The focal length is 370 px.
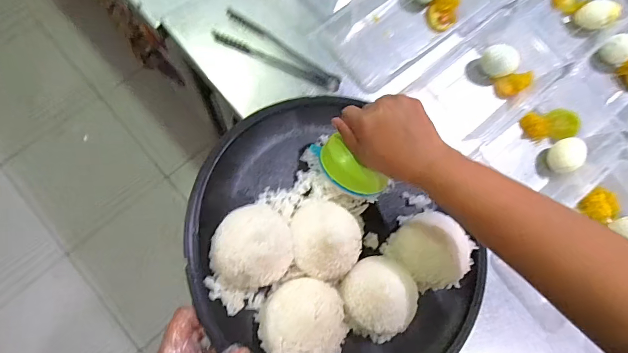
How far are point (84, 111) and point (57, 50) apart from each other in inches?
11.34

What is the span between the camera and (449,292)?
17.40 inches

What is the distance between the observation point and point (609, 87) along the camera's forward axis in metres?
0.553

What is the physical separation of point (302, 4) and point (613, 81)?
1.555 feet

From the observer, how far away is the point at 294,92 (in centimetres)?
49.3

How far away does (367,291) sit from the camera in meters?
0.380

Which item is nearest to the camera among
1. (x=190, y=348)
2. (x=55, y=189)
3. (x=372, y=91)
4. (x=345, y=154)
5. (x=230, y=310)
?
(x=190, y=348)

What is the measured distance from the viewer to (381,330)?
1.256 ft

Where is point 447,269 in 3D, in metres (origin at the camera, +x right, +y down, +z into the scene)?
(0.145, 0.100, 0.404)

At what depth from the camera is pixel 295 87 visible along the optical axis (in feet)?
1.619

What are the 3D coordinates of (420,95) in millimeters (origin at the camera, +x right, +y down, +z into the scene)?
(159, -121, 553)

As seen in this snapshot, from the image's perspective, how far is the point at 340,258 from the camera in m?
0.383

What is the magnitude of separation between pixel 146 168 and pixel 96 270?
1.277ft

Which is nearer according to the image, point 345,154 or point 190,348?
point 190,348

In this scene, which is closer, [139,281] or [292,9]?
[292,9]

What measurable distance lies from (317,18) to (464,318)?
428mm

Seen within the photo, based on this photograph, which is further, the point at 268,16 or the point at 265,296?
the point at 268,16

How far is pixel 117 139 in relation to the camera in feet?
4.379

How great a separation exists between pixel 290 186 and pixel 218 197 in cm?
8.3

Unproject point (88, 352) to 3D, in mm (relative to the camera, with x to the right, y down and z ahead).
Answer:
(-824, 642, 1350)

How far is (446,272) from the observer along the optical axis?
40.5 cm

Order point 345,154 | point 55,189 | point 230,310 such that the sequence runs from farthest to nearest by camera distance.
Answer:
point 55,189 > point 345,154 > point 230,310

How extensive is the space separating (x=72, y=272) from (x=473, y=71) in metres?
1.461
